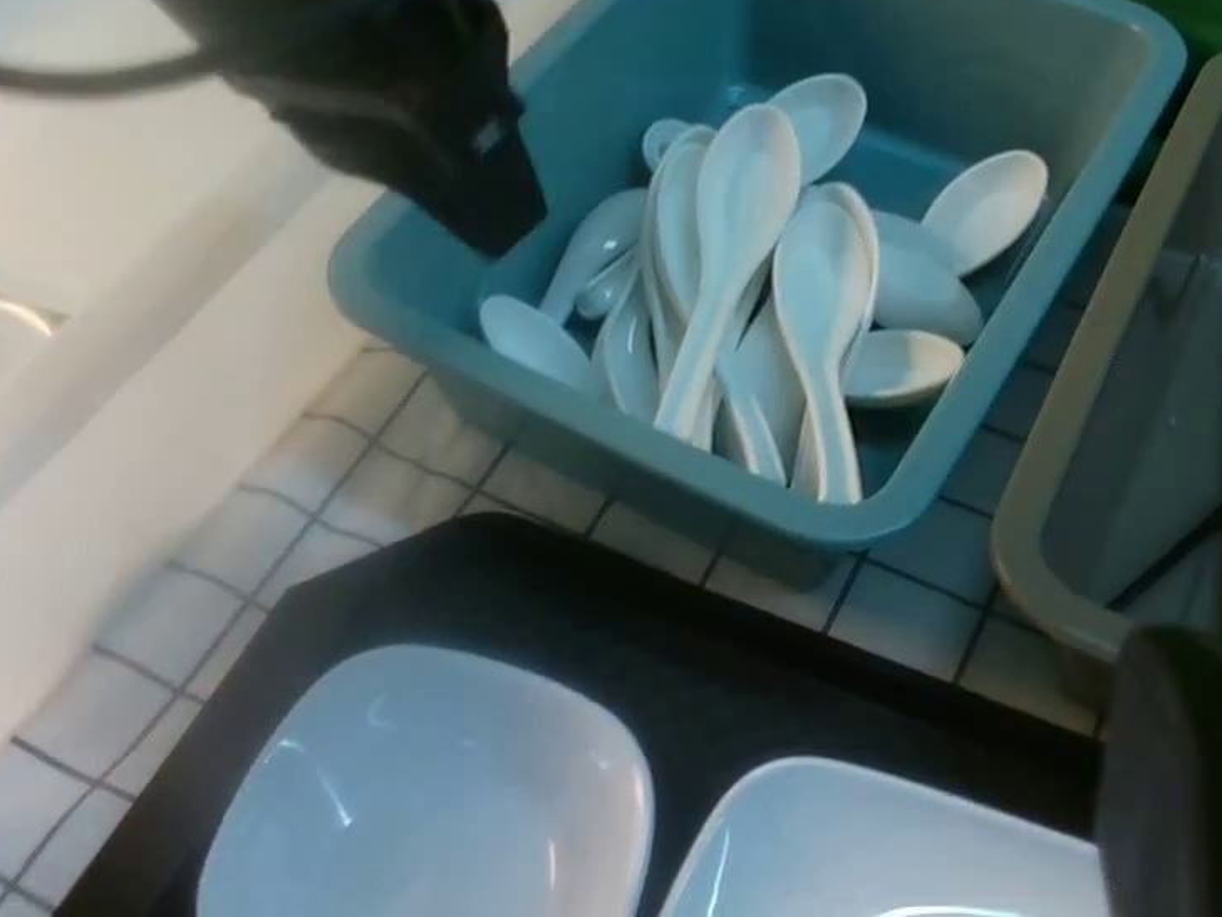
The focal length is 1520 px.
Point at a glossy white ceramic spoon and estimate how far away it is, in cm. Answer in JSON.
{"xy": [983, 210], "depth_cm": 64.2}
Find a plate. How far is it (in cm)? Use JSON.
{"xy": [446, 785], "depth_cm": 48.6}
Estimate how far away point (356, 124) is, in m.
0.347
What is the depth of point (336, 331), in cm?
59.4
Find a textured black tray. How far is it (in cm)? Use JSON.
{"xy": [738, 693], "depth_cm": 51.6}
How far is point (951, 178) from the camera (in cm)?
69.0
